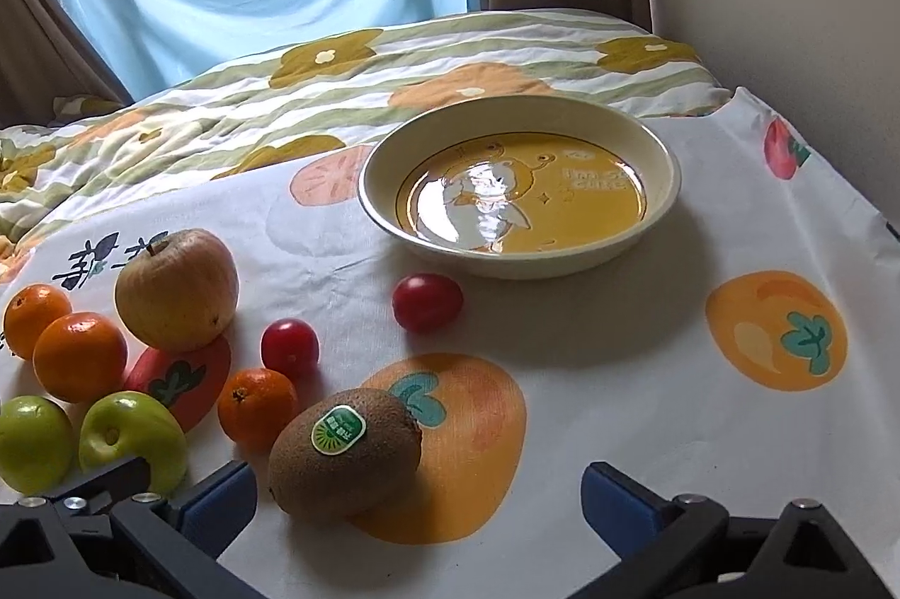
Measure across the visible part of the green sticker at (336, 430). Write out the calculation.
Actual span ~ 2.1 cm
Edge pixels: (316, 449), (357, 412)
Apparent span = sqrt((357 - 316)**2 + (449 - 412)**2) = 55 px
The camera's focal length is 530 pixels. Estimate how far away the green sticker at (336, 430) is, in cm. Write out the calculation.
Distance = focal length * actual span / apparent span = 530 * 2.1 / 55 = 20.2 cm
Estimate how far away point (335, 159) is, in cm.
41.2
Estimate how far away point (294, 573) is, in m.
0.200
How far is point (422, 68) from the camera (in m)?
0.968
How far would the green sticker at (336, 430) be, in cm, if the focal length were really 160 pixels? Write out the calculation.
Distance = focal length * actual span / apparent span = 160 * 2.1 / 55 = 6.1 cm
